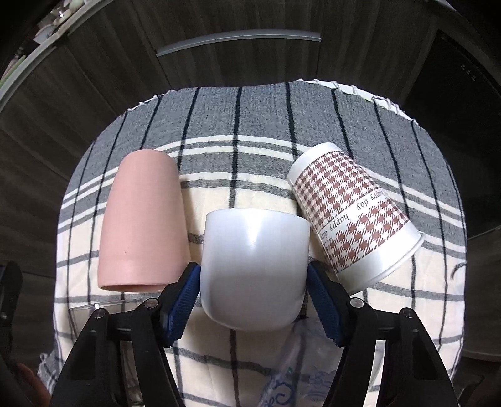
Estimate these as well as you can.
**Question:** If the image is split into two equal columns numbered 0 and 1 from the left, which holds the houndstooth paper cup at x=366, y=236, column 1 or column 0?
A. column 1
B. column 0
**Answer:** A.

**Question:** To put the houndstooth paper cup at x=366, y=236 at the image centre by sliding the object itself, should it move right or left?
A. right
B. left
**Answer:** B.

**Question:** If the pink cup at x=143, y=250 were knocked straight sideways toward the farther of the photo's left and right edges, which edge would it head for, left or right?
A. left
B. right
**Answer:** B.

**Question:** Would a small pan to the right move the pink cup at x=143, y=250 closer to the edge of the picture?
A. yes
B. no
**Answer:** A.

